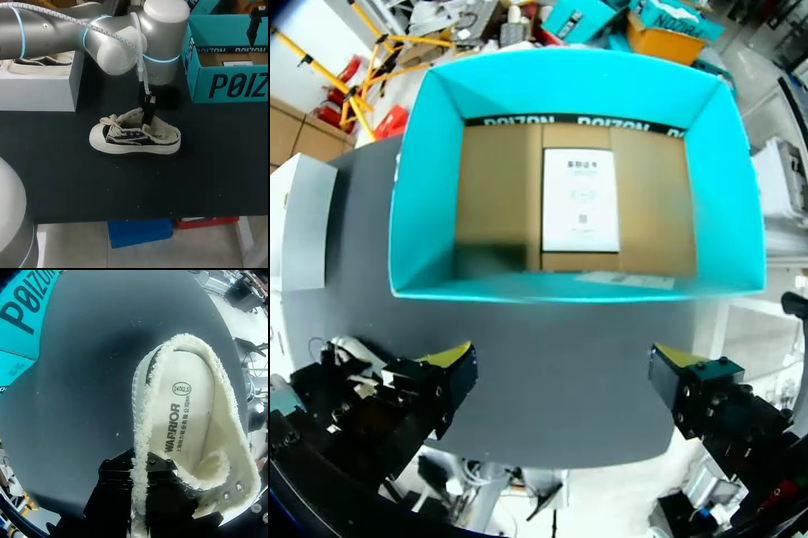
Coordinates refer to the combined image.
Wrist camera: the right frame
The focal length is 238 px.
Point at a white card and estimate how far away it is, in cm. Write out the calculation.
Pixel: (579, 201)
Endpoints: (542, 200), (617, 200)
Size in pixels = 617 - 542 = 75 px
Actual size ~ 11.2 cm
Depth = focal length * actual size / size in pixels = 238 * 11.2 / 75 = 35.5 cm
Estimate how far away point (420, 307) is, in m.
0.347
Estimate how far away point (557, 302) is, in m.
0.192
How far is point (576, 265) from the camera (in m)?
0.347
